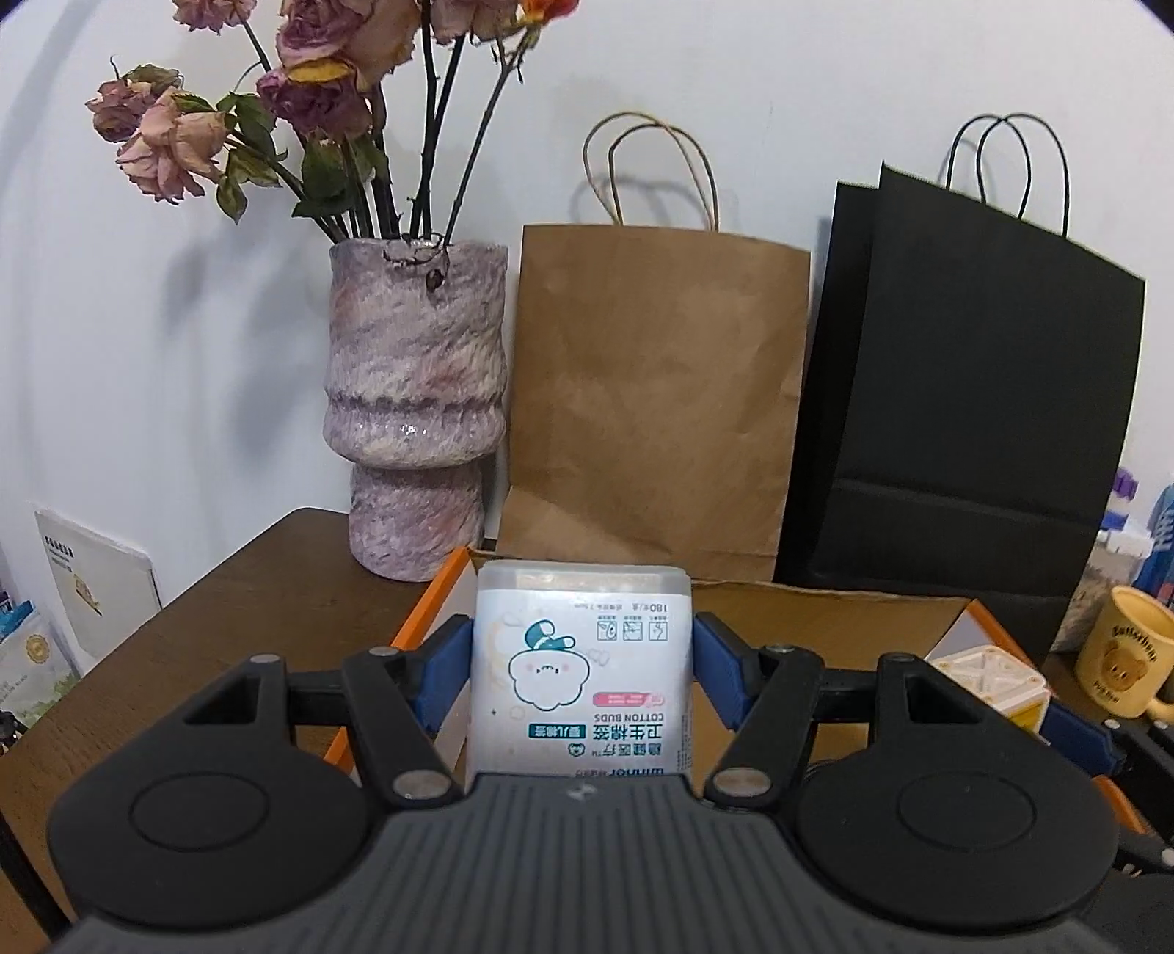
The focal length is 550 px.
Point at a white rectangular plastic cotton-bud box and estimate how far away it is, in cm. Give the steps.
Location: (580, 677)
Endpoints: (471, 669), (691, 671)
Span in pixels = √((691 − 471)² + (671 − 669)²) = 220 px
True span ≈ 5.5 cm
Depth = focal length × true span ÷ span in pixels = 550 × 5.5 ÷ 220 = 13.8 cm
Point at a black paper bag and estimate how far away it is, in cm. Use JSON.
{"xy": [968, 389], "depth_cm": 28.1}
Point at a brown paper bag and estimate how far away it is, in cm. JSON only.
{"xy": [658, 346], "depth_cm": 35.4}
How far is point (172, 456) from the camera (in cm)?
53.4
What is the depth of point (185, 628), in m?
0.291
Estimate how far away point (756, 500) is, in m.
0.365
